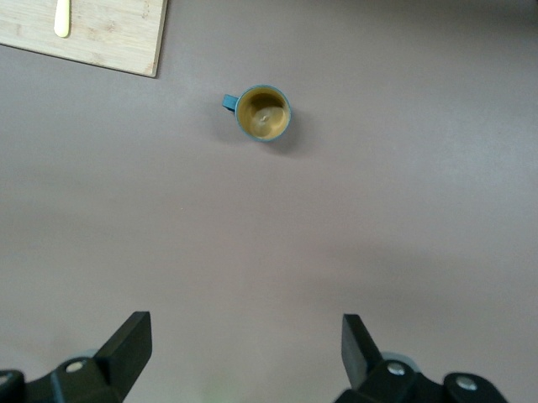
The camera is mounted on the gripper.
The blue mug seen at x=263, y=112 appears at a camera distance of 55.0 cm.
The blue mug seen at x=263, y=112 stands 8.6 cm high.
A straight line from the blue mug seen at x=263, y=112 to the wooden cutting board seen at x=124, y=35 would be 26.7 cm long.
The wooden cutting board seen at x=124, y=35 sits 54.2 cm from the camera.
